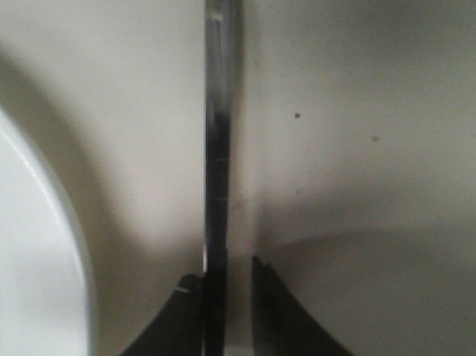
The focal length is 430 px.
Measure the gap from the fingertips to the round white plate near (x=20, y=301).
roughly 68 mm

